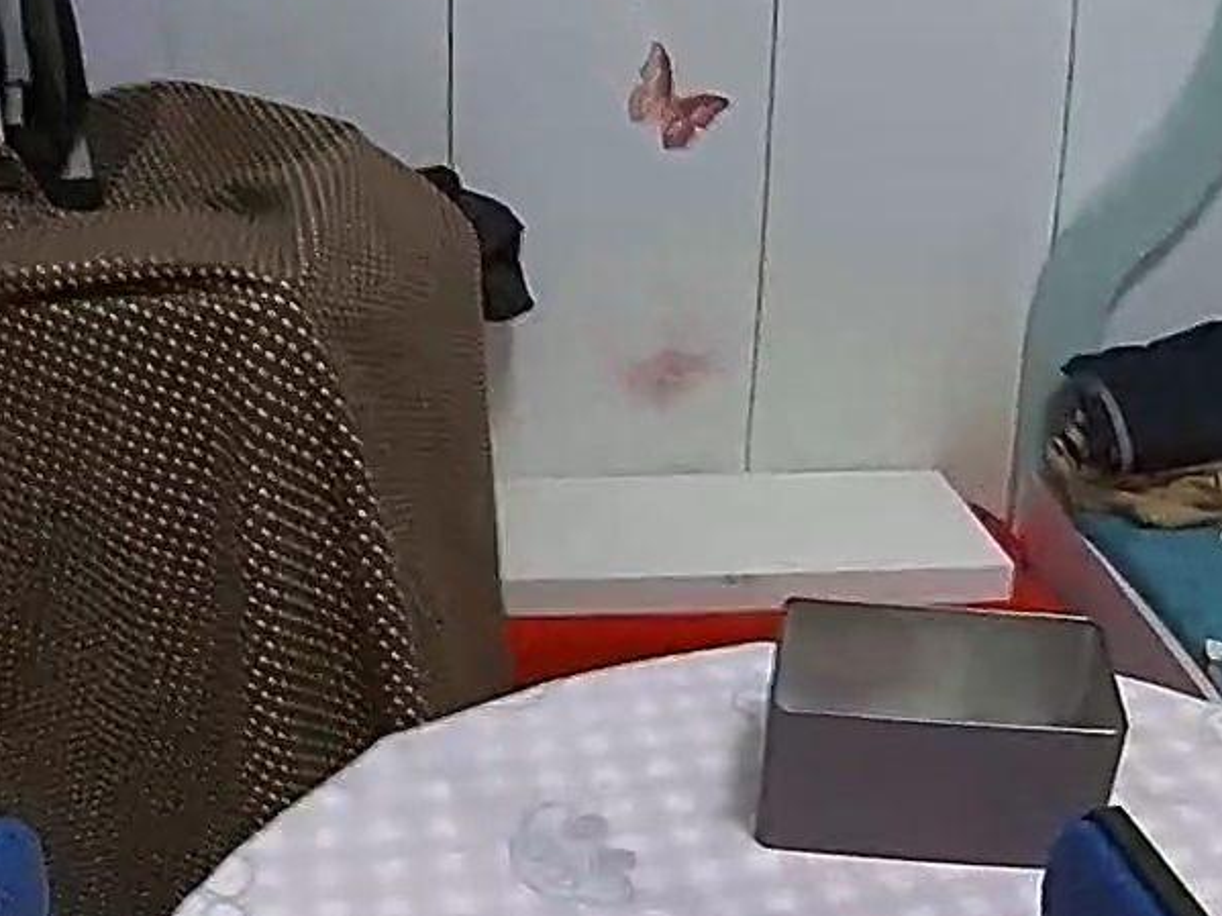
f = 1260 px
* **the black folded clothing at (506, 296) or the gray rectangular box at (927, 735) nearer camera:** the gray rectangular box
